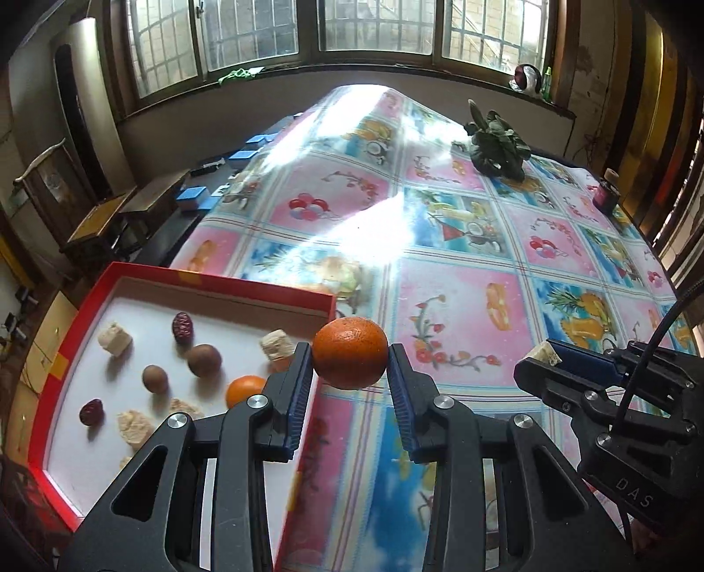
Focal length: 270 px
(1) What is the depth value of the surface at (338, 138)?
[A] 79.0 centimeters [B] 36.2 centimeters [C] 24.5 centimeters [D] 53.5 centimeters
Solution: B
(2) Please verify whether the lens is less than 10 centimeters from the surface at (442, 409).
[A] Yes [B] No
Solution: A
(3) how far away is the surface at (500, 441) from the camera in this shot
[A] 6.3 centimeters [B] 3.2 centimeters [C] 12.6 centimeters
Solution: A
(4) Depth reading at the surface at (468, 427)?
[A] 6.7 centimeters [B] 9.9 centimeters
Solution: A
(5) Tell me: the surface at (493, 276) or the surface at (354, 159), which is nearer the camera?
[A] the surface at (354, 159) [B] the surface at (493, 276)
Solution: B
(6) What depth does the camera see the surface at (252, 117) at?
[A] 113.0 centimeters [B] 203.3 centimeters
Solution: A
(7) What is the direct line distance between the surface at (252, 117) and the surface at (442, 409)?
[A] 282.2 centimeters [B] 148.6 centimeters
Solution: B
